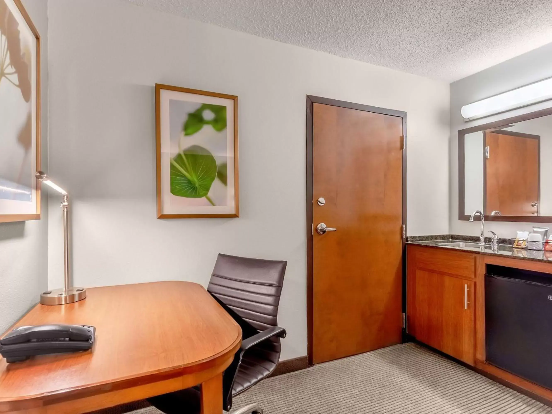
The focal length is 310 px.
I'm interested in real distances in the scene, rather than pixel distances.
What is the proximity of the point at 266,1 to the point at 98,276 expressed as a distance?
75.0 inches

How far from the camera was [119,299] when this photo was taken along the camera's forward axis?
4.64 feet

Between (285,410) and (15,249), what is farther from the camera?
(285,410)

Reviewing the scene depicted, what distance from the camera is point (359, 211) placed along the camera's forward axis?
259 centimetres

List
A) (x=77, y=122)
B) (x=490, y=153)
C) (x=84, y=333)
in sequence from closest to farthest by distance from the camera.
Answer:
(x=84, y=333) < (x=77, y=122) < (x=490, y=153)

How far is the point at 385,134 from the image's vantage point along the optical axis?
2727 millimetres

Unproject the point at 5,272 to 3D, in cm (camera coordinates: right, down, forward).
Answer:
(-98, 24, 111)

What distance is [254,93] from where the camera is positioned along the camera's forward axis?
7.28ft

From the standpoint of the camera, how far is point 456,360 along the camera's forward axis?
245cm

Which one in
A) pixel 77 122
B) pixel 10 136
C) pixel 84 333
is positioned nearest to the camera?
pixel 84 333

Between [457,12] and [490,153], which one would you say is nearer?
[457,12]

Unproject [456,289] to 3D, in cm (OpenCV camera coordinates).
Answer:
(138, 63, 236)

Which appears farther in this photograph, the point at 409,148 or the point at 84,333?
the point at 409,148

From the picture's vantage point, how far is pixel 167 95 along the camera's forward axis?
193cm

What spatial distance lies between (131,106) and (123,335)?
1.40 meters

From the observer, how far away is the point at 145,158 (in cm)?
190

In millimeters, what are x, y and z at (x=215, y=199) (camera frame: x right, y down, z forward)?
(-407, -53, 2058)

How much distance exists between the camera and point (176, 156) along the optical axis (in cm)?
195

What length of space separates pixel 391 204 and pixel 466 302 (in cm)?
95

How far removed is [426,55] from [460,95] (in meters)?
0.74

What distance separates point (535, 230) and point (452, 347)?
3.59 ft

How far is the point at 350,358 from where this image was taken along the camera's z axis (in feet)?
8.27

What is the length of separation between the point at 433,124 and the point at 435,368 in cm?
215
